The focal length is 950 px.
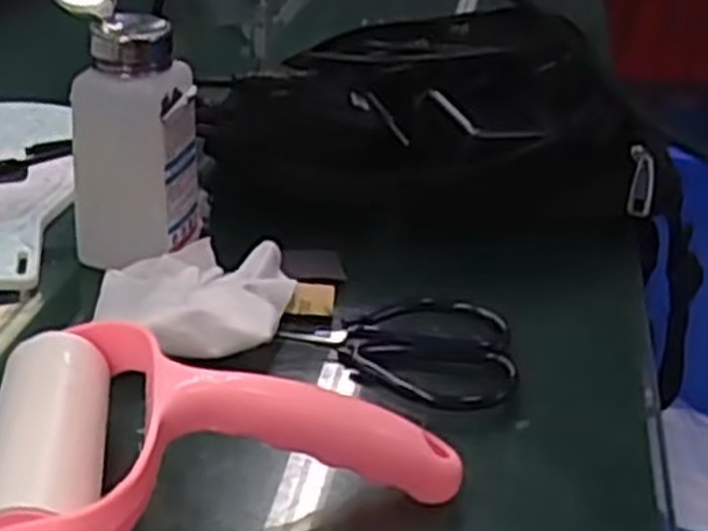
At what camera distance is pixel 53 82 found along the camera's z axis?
5.288ft

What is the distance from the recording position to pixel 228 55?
139.4cm

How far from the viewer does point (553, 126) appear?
565 millimetres

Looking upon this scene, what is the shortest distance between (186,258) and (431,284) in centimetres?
16.2

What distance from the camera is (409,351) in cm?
45.1

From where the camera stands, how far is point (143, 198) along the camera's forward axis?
481mm

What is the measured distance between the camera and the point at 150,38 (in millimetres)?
446

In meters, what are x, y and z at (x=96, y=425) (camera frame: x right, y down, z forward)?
(-0.097, 0.060, 0.346)

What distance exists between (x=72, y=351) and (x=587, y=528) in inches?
8.25

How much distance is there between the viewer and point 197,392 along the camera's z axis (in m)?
0.329

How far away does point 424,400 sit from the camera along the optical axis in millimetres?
423

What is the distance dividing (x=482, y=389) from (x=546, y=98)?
240 mm

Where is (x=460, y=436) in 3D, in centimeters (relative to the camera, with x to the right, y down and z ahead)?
(4.4, 7.2, 41.2)

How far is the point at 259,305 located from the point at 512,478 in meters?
0.136

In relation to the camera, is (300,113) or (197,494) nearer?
(197,494)

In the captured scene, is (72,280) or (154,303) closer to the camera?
(154,303)

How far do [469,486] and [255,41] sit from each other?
1.159m

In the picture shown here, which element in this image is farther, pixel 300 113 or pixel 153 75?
pixel 300 113

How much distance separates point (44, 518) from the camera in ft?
0.936

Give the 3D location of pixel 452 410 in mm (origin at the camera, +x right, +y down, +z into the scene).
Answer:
(42, 63, 421)

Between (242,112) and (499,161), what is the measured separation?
14.3 centimetres

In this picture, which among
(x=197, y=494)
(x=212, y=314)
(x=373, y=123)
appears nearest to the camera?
(x=197, y=494)

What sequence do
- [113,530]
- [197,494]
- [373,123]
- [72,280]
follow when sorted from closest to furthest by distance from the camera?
1. [113,530]
2. [197,494]
3. [72,280]
4. [373,123]
